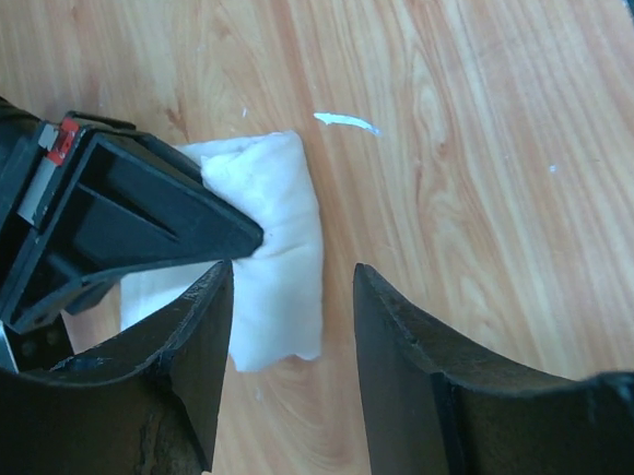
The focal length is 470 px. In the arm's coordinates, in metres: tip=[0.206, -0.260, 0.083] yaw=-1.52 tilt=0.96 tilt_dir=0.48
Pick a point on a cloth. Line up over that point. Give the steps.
Cloth: at (256, 174)
Spot straight below the gripper: (374, 251)
Error right in the image ~ -0.041 m
Error up in the image ~ 0.033 m
Image right, in the arm's axes = (cos(yaw), sin(yaw)) = (cos(-1.52), sin(-1.52)) = (0.051, -0.999)
Image up, in the arm's axes = (-sin(yaw), cos(yaw)) = (0.999, 0.051)
Move = error right * image right + error up * image up = -0.041 * (0.051, -0.999) + 0.033 * (0.999, 0.051) = (0.031, 0.043) m
Target = tip + move = (0.206, -0.260) + (0.031, 0.043) = (0.237, -0.217) m
Distance to move = sqrt(0.031**2 + 0.043**2) = 0.053 m
Lined up before moving (within 0.02 m)? 0.053 >= 0.02, so no
